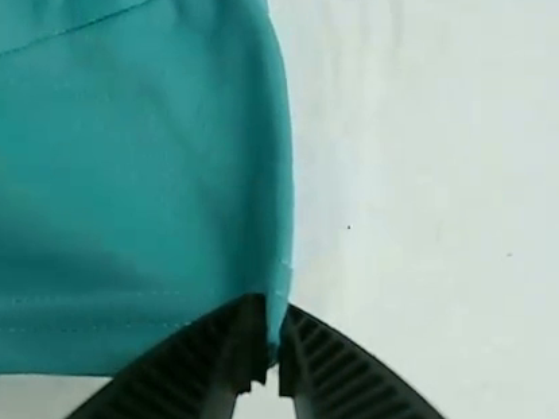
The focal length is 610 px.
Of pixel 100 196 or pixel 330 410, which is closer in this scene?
pixel 330 410

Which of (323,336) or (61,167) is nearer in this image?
(323,336)

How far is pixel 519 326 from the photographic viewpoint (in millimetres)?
203

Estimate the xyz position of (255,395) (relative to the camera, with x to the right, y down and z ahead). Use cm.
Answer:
(-0.7, 5.7, 18.5)

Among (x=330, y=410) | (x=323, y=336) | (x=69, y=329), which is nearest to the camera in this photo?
(x=330, y=410)

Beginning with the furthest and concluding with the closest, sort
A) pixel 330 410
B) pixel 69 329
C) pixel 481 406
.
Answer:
pixel 481 406 → pixel 69 329 → pixel 330 410

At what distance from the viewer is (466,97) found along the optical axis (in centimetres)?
20.5

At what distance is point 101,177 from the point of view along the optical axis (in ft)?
0.558

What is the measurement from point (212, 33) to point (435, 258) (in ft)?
0.327

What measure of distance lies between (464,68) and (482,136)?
2.4 centimetres

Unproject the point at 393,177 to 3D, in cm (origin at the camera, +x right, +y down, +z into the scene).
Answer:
(3.7, -1.1, 19.8)

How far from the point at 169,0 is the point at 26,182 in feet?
0.215

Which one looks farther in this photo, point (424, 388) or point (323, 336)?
point (424, 388)

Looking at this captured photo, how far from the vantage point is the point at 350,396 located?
99mm

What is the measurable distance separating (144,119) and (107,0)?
0.034 metres

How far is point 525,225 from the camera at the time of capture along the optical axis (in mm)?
206

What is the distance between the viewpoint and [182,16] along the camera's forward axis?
18.0cm

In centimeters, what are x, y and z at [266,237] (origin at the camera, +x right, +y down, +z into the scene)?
(-0.4, 0.8, 17.5)

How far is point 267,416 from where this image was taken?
185 mm

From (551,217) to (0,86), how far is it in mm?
177

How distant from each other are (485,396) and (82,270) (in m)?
0.134

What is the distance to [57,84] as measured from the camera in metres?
0.171

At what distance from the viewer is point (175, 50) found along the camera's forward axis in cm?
17.8
